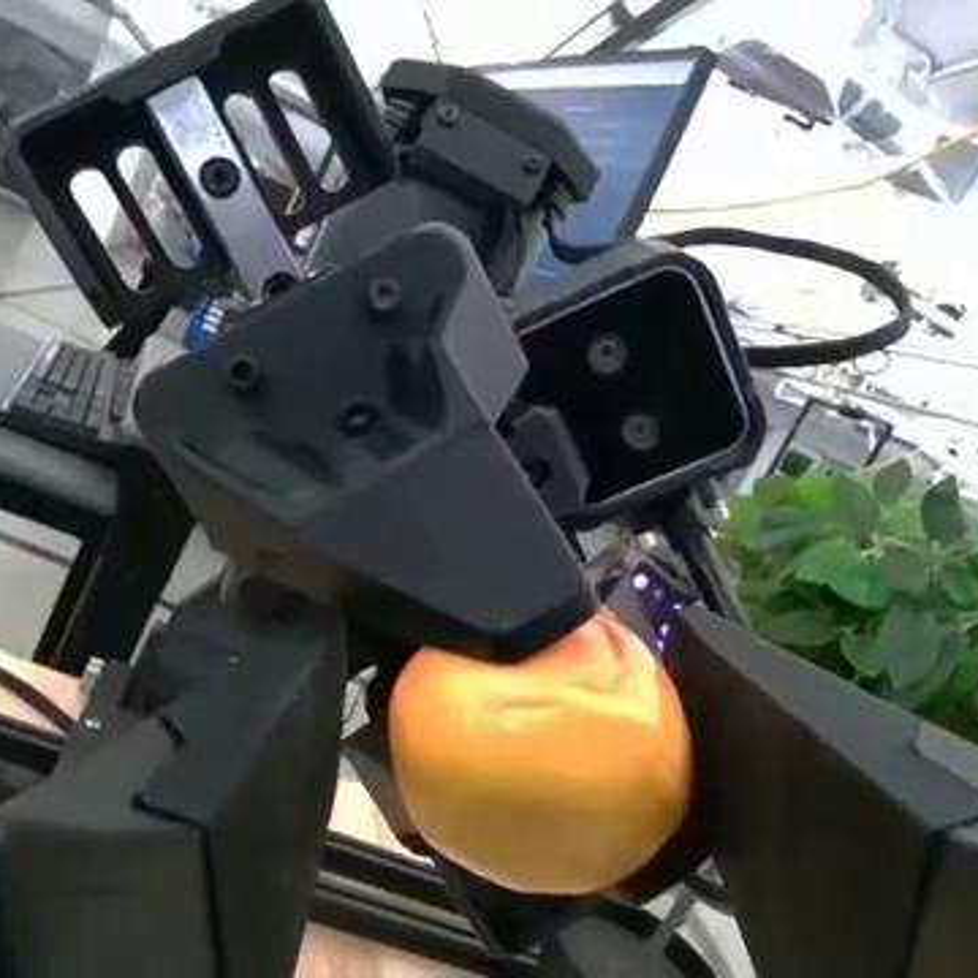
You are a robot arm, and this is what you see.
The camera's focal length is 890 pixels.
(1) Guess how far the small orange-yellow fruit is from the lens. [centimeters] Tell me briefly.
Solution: I'd say 8.6 centimeters.
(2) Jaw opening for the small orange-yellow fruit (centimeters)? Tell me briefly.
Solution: The small orange-yellow fruit: about 3.0 centimeters.
